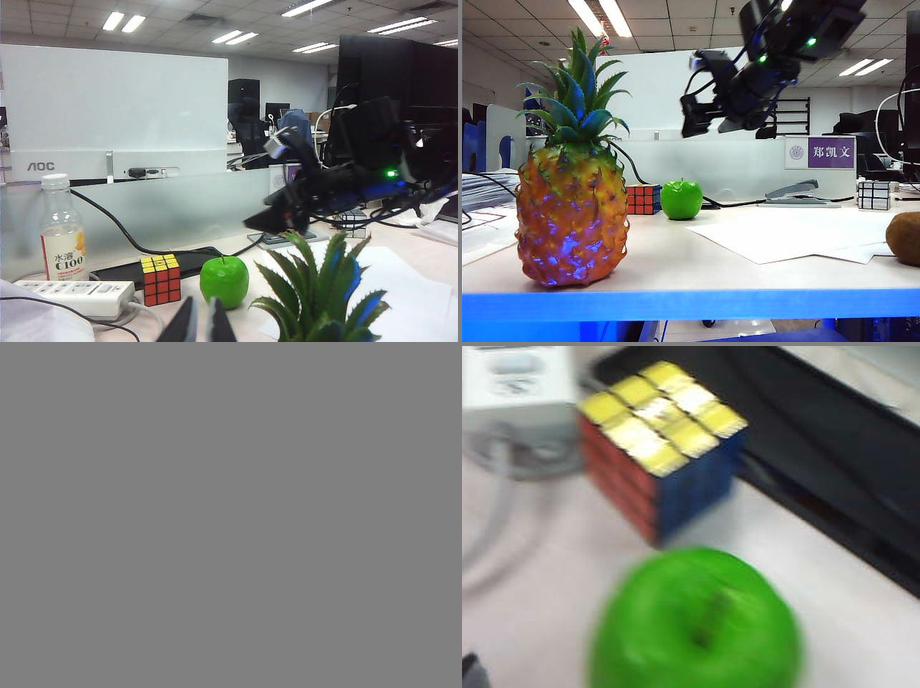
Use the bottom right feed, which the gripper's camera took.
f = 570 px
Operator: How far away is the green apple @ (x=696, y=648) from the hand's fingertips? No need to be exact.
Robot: I'd put it at 104 mm.
